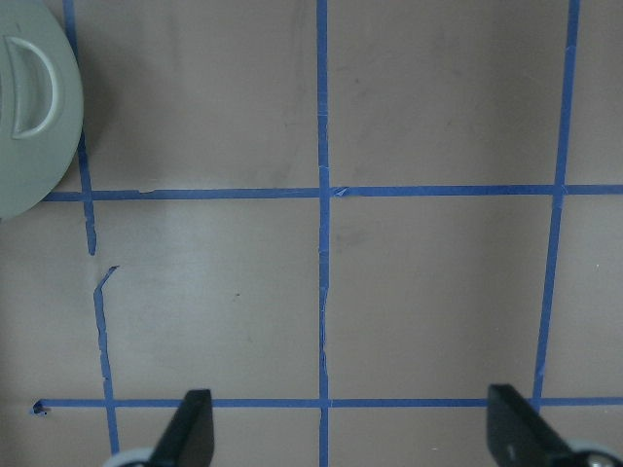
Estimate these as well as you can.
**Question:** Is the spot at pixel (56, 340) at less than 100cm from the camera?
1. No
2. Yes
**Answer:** 2

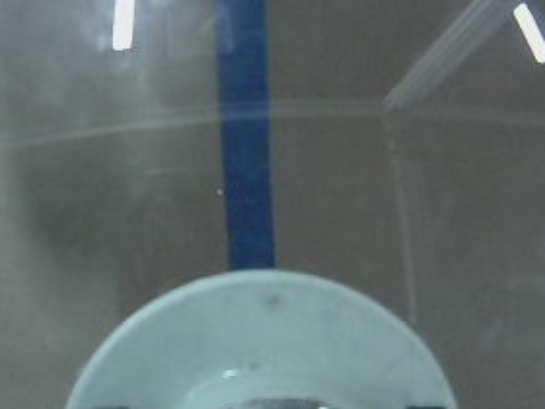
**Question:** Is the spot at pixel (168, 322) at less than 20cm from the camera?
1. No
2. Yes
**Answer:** 2

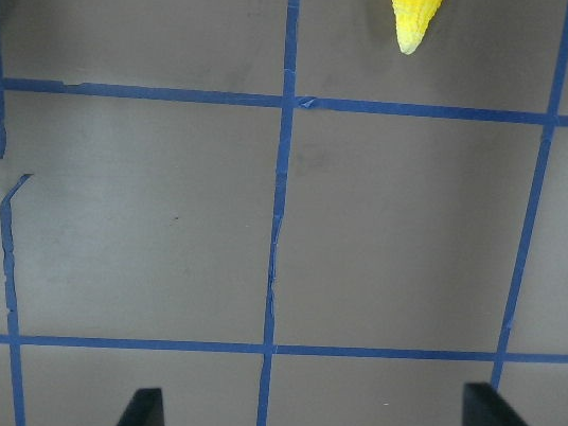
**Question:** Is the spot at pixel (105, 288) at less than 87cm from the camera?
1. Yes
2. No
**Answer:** 1

